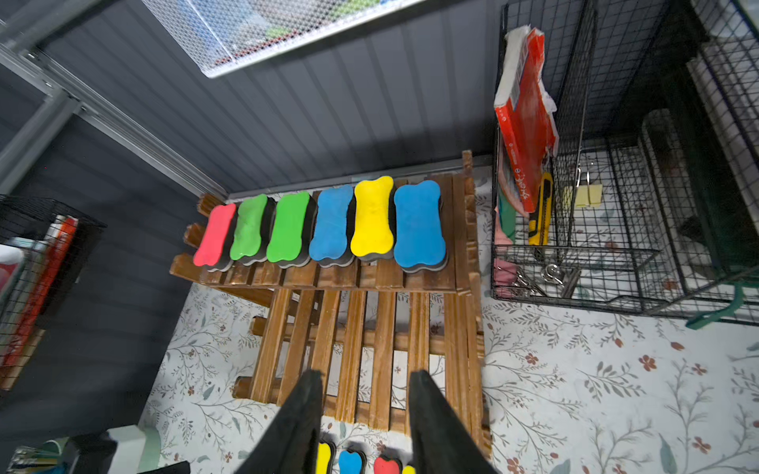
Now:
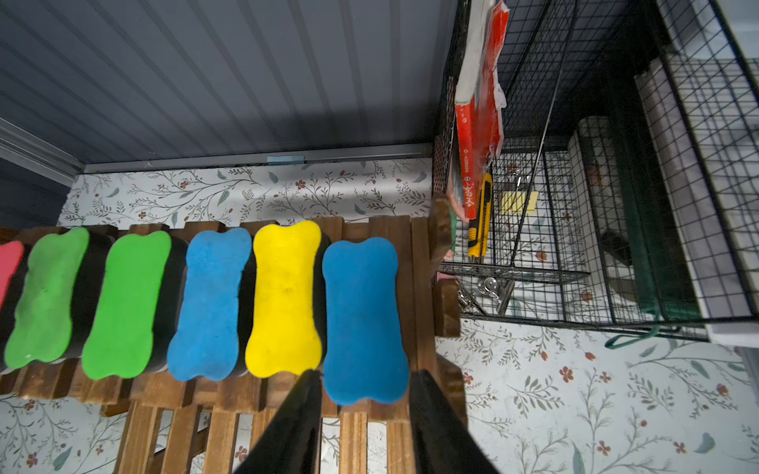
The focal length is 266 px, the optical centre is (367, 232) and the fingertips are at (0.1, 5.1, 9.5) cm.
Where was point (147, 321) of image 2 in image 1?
[299, 233]
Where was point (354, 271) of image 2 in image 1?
[413, 198]
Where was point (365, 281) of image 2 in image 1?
[419, 203]
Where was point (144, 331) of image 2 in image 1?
[297, 238]
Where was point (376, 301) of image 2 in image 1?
[426, 213]
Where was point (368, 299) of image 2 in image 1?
[421, 212]
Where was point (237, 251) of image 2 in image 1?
[345, 195]
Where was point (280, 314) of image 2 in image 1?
[369, 223]
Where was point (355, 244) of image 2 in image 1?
[414, 185]
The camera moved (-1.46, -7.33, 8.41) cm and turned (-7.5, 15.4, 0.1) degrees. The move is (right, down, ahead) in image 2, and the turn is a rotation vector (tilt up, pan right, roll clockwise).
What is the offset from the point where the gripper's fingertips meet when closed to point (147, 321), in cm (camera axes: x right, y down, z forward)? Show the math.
In image 1: (299, 233)
Lens distortion: small
Corrected for the turn = (299, 233) rotated by (7.5, -15.4, -0.1) degrees = (214, 196)
Parallax in y = 196 - 321 = -125 px
Pixels from centre = 196 - 232 = -36 px
Depth = (focal length × move down - pixels from centre × move ahead) / parallax = (266 × (-7.33) - (-36) × 8.41) / (-125) = (-1949.78 - (-302.76)) / (-125) = -1647.02 / (-125) = 13.2 cm
Right of the camera ≈ -10.9 cm
Down from the camera ≈ 4.1 cm
From the fingertips = (right, down, depth) - fingertips = (-10.9, 4.1, 13.2) - (0.1, 5.1, 9.5) = (-11.0, -1.0, 3.7) cm
Between the fingers? no
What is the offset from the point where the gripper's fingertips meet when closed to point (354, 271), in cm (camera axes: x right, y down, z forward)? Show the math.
In image 1: (413, 198)
Lens distortion: small
Corrected for the turn = (413, 198) rotated by (7.5, -15.4, -0.1) degrees = (341, 162)
Parallax in y = 162 - 271 = -109 px
Pixels from centre = 162 - 232 = -70 px
Depth = (focal length × move down - pixels from centre × move ahead) / parallax = (266 × (-7.33) - (-70) × 8.41) / (-109) = (-1949.78 - (-588.7)) / (-109) = -1361.08 / (-109) = 12.5 cm
Right of the camera = (x - centre x) × depth / focal length = (354 - 367) × 12.5 / 266 = -0.6 cm
Down from the camera = (y - centre y) × depth / focal length = (271 - 232) × 12.5 / 266 = 1.8 cm
From the fingertips = (right, down, depth) - fingertips = (-0.6, 1.8, 12.5) - (0.1, 5.1, 9.5) = (-0.7, -3.3, 3.0) cm
Between the fingers? no
